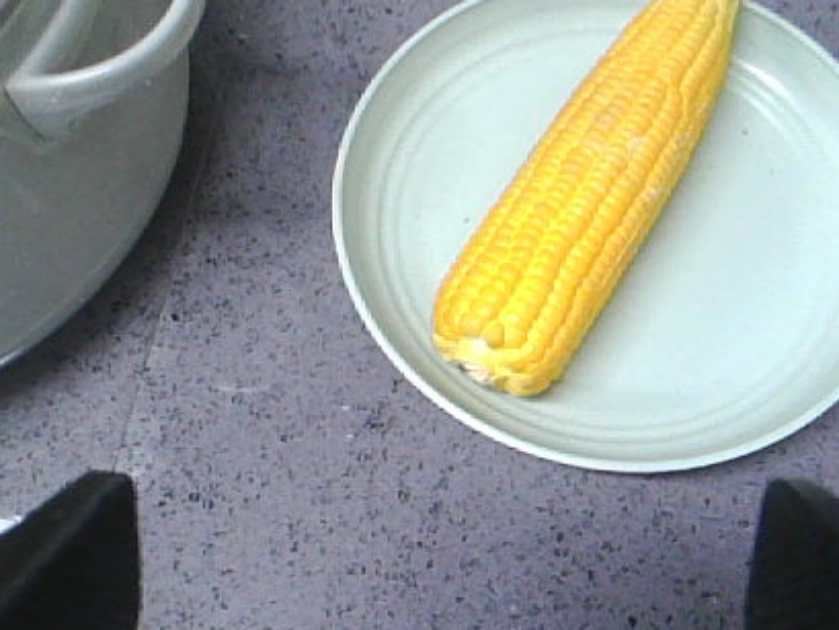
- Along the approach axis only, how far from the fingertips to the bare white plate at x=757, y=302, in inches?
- 8.8in.
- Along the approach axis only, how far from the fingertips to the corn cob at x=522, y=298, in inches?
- 7.3in.
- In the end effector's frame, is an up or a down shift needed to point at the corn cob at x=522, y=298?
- Down.
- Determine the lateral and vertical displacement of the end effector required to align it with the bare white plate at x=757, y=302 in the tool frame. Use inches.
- 4.2in to the right and 2.2in down.
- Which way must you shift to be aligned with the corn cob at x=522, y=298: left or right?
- Right.
